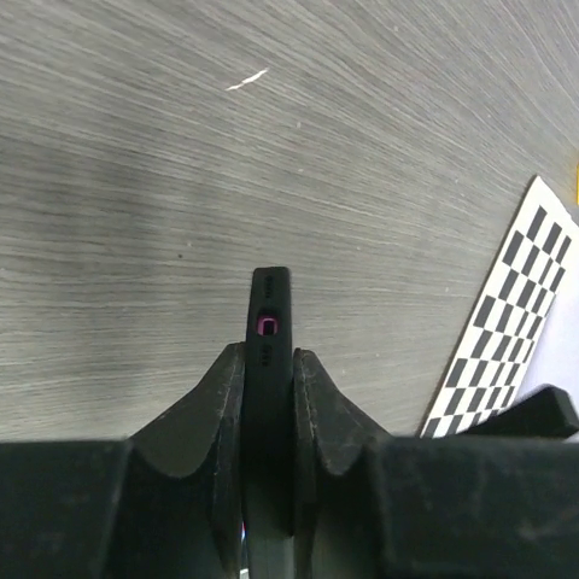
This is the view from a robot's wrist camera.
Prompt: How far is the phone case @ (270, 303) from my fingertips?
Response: 2.2 cm.

